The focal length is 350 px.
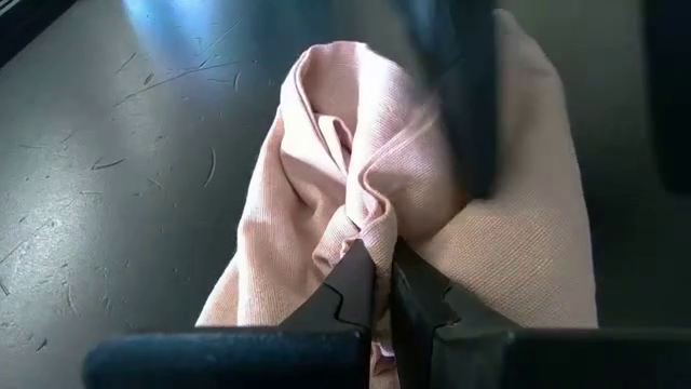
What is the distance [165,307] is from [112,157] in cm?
9.0

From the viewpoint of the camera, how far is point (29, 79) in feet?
0.719

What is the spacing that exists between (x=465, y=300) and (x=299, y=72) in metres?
0.093

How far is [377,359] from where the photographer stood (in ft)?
0.322

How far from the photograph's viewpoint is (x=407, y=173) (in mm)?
95

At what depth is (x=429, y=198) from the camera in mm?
94

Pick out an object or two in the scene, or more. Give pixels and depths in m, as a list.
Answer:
- peach towel (367,205): 0.094 m

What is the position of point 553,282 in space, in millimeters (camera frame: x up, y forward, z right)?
(-20, 82, 48)

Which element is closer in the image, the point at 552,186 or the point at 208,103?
the point at 552,186

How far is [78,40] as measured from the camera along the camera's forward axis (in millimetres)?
239

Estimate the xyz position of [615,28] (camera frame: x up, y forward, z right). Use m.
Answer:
(0.082, 0.168, 0.130)

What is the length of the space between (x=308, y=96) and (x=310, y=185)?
0.103 feet

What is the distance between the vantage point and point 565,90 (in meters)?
0.151

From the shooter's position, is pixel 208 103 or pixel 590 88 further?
pixel 208 103

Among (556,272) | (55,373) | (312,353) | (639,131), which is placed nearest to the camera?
(312,353)

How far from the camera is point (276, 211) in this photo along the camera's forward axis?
0.390ft

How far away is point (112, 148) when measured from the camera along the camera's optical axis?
0.561 ft

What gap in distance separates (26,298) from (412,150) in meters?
0.152
